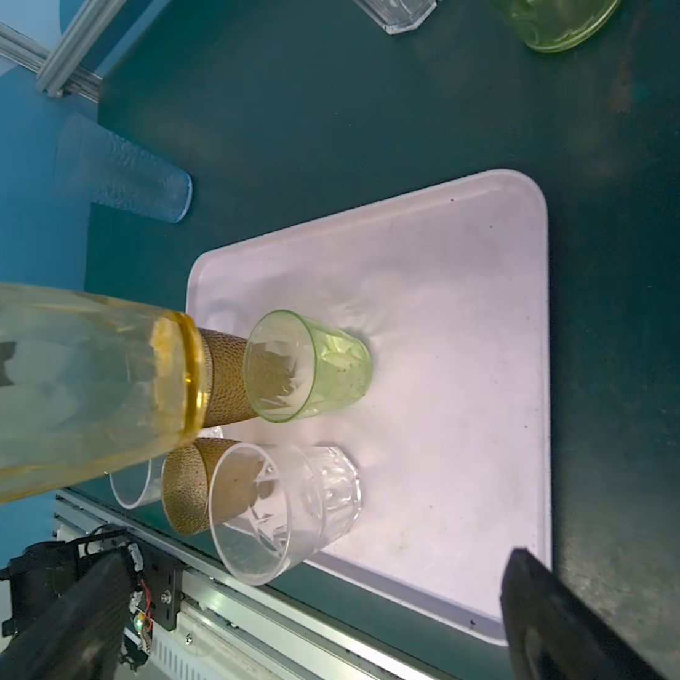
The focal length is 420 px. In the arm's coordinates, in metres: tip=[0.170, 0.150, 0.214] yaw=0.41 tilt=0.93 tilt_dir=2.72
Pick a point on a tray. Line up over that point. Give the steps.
Tray: at (423, 270)
Spot straight below the gripper: (534, 475)
Offset right in the image ≈ -0.062 m
Offset up in the image ≈ 0.131 m
Image right, in the arm's axes = (cos(yaw), sin(yaw)) = (cos(0.41), sin(0.41)) = (0.917, 0.399)
Image up, in the arm's axes = (-sin(yaw), cos(yaw)) = (-0.399, 0.917)
Move = offset right × image right + offset up × image up = -0.062 × (0.917, 0.399) + 0.131 × (-0.399, 0.917) = (-0.109, 0.095) m
Goal = tip + move = (0.170, 0.150) + (-0.109, 0.095) = (0.061, 0.245) m
Length of the move = √((-0.109)² + 0.095²) = 0.145 m
Lined up to begin with (within 0.02 m)? 0.145 ≥ 0.02, so no
